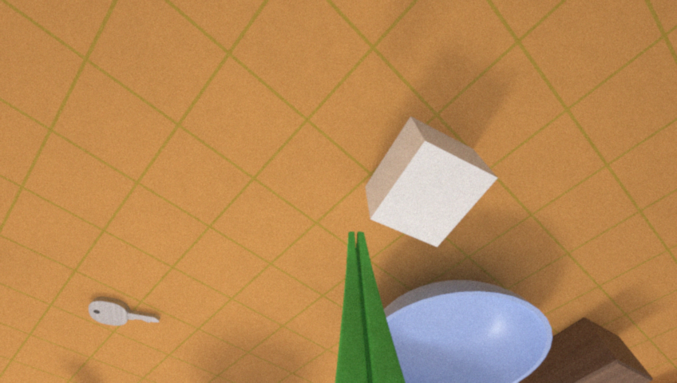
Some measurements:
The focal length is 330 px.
What's the camera's distance to the bowl at <467, 333>? In cm, please.

23.0 centimetres

What's the camera's distance to the block at <426, 183>? In cm, please.

13.7 centimetres

What's the camera's distance to the key at <116, 312>? In cm, please.

21.5 centimetres

What's the camera's distance to the point at <314, 351>? In cm, please.

24.6 centimetres

What's the camera's distance to the point at <382, 245>? In cm, please.

19.2 centimetres

